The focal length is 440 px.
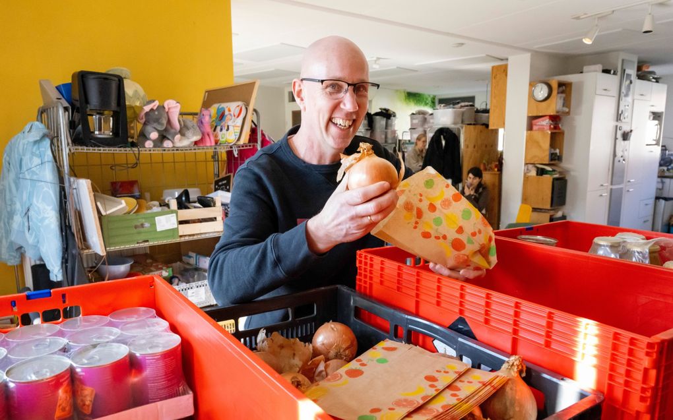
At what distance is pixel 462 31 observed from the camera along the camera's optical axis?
497 centimetres

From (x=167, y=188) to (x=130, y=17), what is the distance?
122cm

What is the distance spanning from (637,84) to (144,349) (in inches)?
309

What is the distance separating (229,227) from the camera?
4.12 feet

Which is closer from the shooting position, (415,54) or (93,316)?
(93,316)

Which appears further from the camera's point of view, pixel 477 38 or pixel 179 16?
pixel 477 38

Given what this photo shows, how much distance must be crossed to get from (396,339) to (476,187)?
5.64m

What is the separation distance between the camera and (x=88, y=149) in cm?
237

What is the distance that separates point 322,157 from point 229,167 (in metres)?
2.15

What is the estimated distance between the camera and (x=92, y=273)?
8.36 ft

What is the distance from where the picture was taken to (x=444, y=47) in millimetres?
5902

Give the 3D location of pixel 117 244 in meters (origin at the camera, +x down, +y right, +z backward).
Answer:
(0.19, -1.22, -2.45)

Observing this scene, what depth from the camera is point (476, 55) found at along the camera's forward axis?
21.2 ft

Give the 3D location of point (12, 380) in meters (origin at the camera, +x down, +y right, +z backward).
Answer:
(0.28, -0.52, -0.71)

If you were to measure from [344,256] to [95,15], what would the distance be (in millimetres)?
2685

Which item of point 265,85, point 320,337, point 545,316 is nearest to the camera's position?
point 545,316

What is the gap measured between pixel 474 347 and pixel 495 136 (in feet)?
24.8

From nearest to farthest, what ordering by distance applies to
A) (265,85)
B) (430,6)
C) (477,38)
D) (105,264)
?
(105,264) < (430,6) < (477,38) < (265,85)

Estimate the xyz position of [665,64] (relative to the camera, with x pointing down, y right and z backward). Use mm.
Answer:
(-2440, 5505, -7395)

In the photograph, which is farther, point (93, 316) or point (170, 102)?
point (170, 102)

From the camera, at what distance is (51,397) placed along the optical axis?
73 centimetres

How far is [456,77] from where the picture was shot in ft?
28.7

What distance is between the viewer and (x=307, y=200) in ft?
4.64
